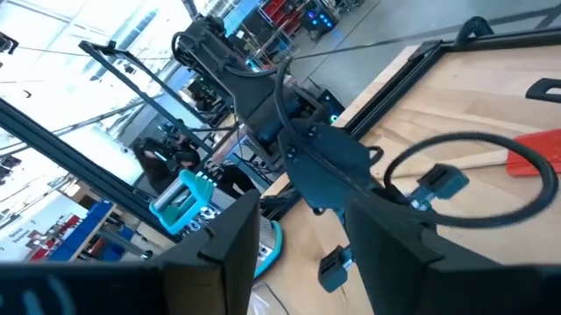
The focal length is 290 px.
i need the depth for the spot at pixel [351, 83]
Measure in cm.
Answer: It's roughly 340.1 cm from the lens.
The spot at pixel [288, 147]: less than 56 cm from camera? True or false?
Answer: True.
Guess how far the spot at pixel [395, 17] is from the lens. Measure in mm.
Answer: The camera is 3773 mm from the spot at pixel [395, 17].
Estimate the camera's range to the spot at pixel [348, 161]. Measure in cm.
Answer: Roughly 22.8 cm from the viewpoint.
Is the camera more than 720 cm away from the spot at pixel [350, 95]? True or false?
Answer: False.
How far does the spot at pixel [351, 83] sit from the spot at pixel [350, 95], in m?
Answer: Best guess: 0.272 m.
